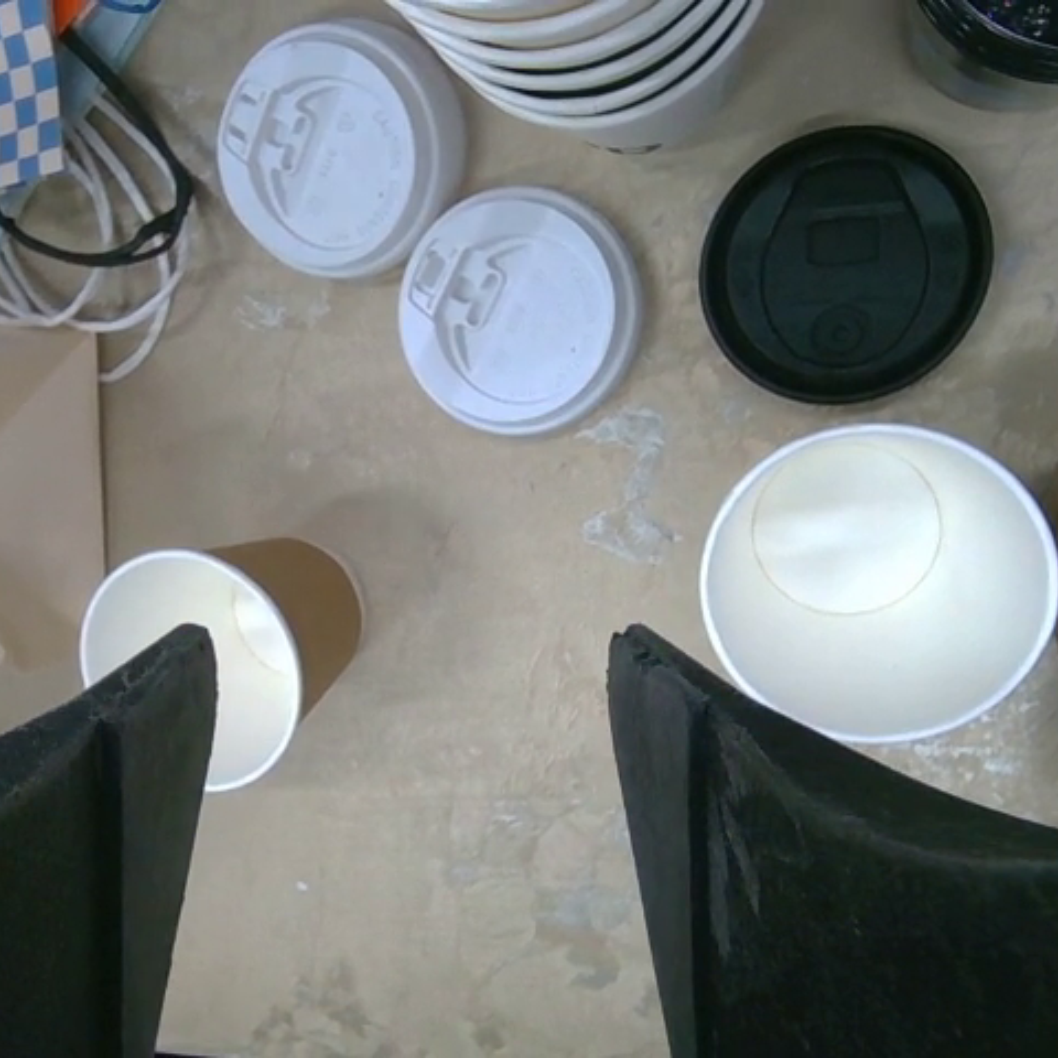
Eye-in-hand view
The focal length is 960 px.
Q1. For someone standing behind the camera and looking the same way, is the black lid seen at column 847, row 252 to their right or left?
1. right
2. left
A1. 1

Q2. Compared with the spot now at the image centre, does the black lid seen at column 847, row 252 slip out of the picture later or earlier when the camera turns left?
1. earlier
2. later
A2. 1

